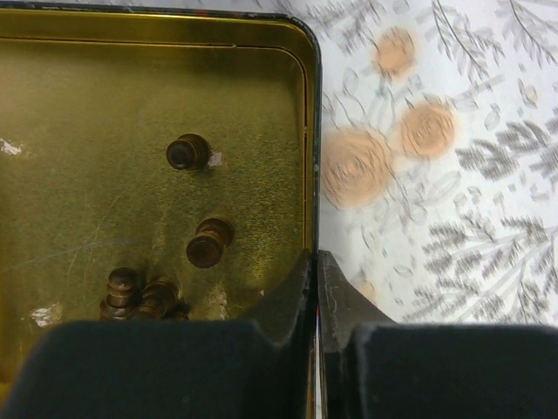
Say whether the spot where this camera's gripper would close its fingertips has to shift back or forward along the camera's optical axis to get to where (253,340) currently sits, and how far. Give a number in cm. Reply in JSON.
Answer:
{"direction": "back", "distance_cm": 11.4}

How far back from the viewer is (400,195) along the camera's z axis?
18.3cm

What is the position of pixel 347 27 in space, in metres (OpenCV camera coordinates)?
(0.031, -0.081, 0.166)

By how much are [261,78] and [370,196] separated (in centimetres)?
7.5

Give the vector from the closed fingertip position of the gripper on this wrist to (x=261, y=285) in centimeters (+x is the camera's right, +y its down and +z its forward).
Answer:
(-2.3, 1.7, 3.8)

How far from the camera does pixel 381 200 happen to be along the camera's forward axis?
7.22 inches

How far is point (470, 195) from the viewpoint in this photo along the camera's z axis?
185 mm

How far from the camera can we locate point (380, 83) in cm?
17.1

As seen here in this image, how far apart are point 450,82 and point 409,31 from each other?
0.100 feet

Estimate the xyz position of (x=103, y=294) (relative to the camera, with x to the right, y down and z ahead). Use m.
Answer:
(-0.083, 0.041, 0.188)

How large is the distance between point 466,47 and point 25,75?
0.640 ft

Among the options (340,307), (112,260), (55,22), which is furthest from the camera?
(112,260)

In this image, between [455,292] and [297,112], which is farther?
[455,292]

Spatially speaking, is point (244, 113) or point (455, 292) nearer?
point (244, 113)

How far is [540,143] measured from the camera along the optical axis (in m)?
0.180

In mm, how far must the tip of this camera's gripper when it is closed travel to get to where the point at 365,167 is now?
58

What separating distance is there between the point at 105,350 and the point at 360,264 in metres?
0.167

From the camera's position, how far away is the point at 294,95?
6.62 inches

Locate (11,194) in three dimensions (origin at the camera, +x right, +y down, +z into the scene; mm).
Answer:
(-118, -7, 180)

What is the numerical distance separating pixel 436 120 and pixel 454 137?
1.3cm

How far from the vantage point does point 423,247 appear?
190mm

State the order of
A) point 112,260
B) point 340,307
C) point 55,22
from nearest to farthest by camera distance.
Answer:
point 340,307, point 55,22, point 112,260

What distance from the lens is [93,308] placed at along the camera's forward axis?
7.45 inches

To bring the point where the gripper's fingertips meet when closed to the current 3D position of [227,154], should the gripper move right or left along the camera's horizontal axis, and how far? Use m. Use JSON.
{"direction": "left", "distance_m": 0.038}

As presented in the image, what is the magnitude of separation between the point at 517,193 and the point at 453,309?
71 millimetres

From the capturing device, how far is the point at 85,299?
189mm
